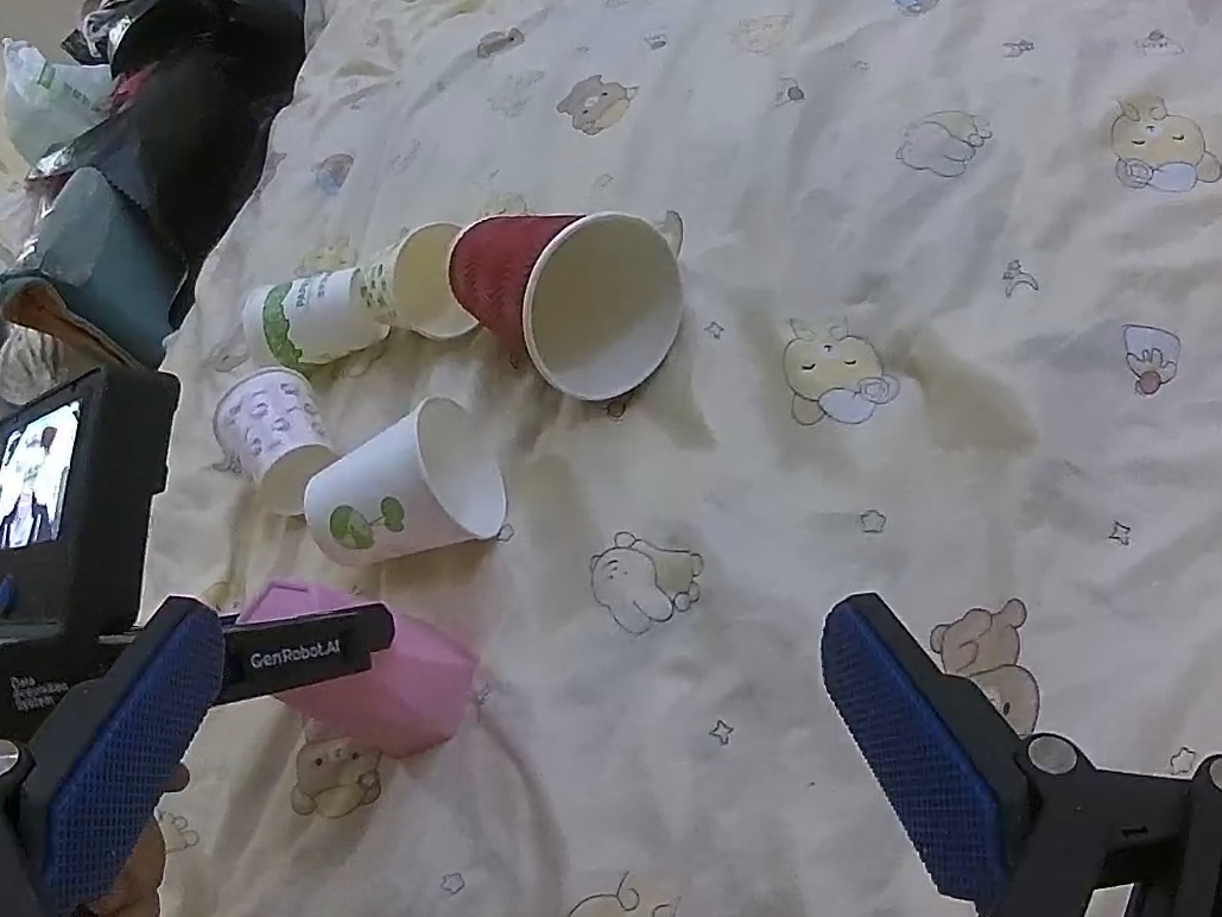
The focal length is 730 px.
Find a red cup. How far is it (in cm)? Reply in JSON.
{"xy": [494, 255], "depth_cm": 35.7}
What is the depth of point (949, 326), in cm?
26.7
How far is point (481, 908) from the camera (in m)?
0.232
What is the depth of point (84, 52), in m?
1.180
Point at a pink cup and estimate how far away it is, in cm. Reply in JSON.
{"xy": [403, 706], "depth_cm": 28.3}
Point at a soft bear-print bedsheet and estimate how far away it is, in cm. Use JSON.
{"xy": [1056, 106], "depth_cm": 27.4}
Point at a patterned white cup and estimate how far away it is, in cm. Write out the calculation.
Pixel: (270, 427)
Endpoints: (240, 467), (318, 412)
Size in pixels = √((318 - 240)² + (467 - 412)²) = 95 px
Physical size ≈ 5.7 cm
Distance = focal length × physical size / size in pixels = 730 × 5.7 / 95 = 43.8 cm
